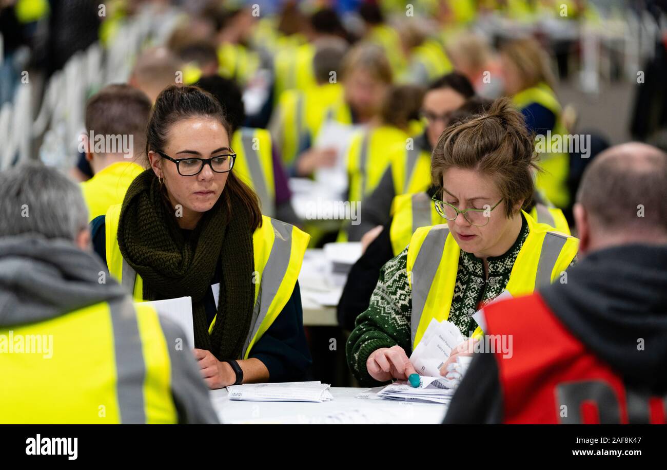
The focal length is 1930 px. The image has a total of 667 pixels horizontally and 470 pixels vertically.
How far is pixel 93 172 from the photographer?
374 inches

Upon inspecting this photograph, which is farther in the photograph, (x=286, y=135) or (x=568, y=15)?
(x=568, y=15)

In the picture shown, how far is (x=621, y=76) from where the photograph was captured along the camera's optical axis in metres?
34.8

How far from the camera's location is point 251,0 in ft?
140

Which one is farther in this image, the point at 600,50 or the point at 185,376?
the point at 600,50

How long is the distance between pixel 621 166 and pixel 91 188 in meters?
4.14

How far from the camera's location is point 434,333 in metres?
6.07

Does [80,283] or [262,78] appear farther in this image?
[262,78]

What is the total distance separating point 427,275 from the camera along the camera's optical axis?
21.1 feet

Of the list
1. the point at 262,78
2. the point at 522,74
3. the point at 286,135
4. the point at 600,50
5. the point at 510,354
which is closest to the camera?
the point at 510,354

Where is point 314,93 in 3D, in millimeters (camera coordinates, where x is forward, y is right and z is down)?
(17000, -169, -1245)

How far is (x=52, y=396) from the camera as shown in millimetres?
4199

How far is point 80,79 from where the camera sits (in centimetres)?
1898

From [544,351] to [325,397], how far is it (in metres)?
1.95

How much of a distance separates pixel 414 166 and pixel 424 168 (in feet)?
0.17

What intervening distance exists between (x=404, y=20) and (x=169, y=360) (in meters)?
25.4

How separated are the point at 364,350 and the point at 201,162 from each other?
0.82 metres

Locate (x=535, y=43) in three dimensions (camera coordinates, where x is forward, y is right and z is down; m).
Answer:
(15.38, 1.61, -1.52)

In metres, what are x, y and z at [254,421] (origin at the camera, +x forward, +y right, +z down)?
(5.41, -0.22, 0.52)

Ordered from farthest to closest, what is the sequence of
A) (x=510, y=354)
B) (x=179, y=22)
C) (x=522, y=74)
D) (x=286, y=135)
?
(x=179, y=22), (x=286, y=135), (x=522, y=74), (x=510, y=354)

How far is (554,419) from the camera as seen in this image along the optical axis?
13.8 feet

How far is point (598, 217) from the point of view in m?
4.15

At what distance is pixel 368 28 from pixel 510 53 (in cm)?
1310
